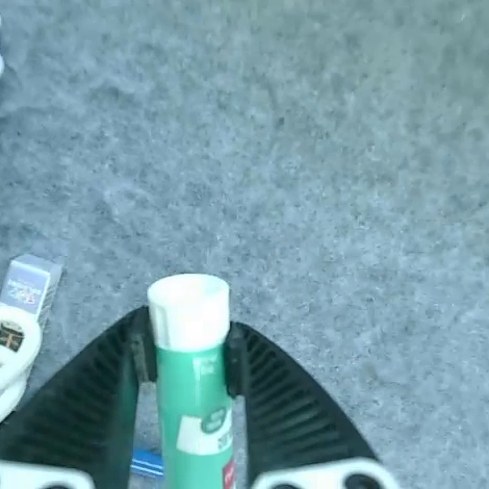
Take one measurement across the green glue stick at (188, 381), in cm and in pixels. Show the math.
True span ≈ 1.8 cm
Edge pixels: (156, 382), (226, 380)
Span in the image = √((226 - 156)² + (382 - 380)²) = 70 px
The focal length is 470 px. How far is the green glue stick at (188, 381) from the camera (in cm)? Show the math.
Distance from the camera = focal length × true span / span in the image = 470 × 1.8 / 70 = 12.1 cm
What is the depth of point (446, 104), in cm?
18.6
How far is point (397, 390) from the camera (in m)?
0.21
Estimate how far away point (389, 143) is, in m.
0.19
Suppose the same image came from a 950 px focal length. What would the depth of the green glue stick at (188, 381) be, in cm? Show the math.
Distance from the camera = focal length × true span / span in the image = 950 × 1.8 / 70 = 24.4 cm
